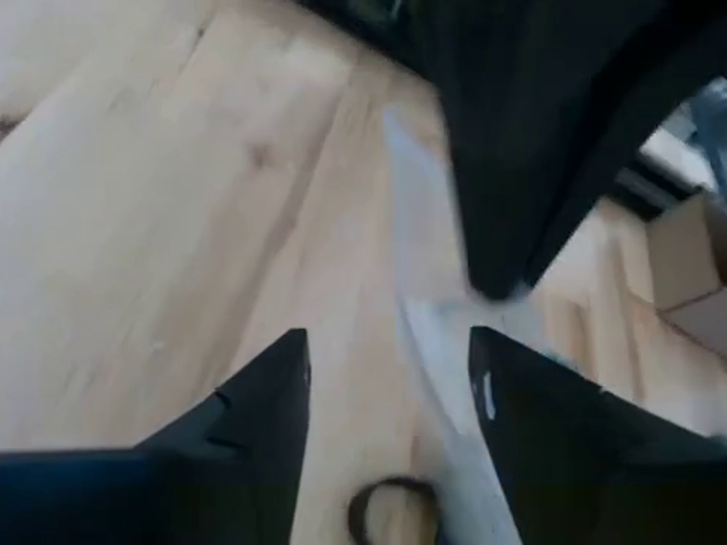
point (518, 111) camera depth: 10 centimeters.
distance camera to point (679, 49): 9 centimeters.
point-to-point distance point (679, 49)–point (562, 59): 2 centimeters.
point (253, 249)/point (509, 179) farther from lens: Point (253, 249).
